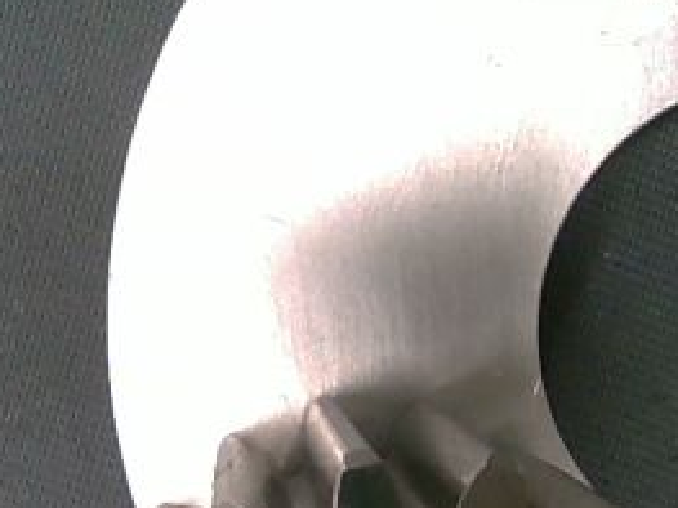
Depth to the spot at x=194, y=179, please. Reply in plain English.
The depth of the spot at x=194, y=179 is 0.104 meters.

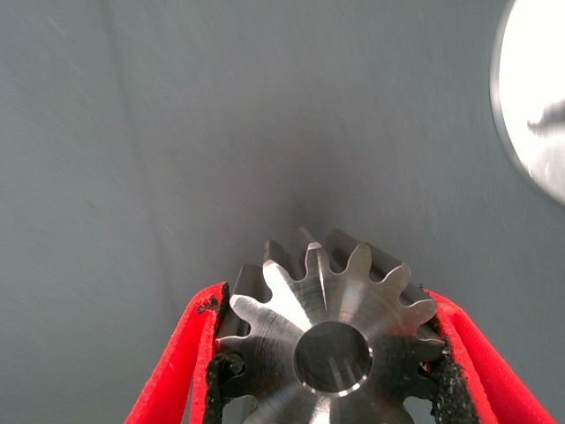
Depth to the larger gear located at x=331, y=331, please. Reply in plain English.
The depth of the larger gear located at x=331, y=331 is 0.072 meters.

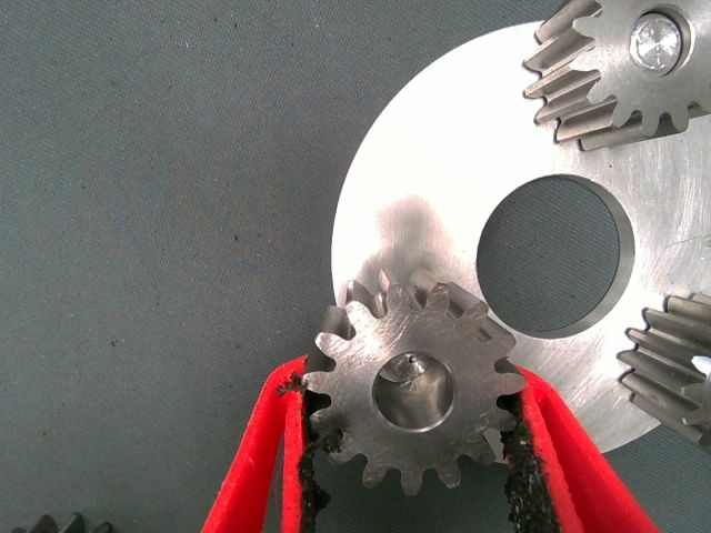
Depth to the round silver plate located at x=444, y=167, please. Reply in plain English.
The depth of the round silver plate located at x=444, y=167 is 0.129 meters.

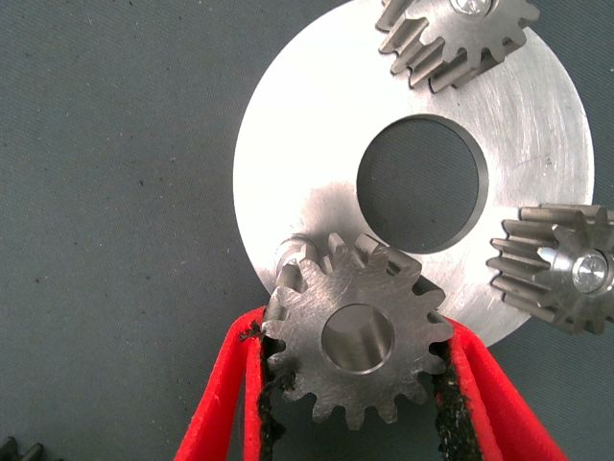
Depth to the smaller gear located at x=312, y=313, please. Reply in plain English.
The depth of the smaller gear located at x=312, y=313 is 0.077 meters.

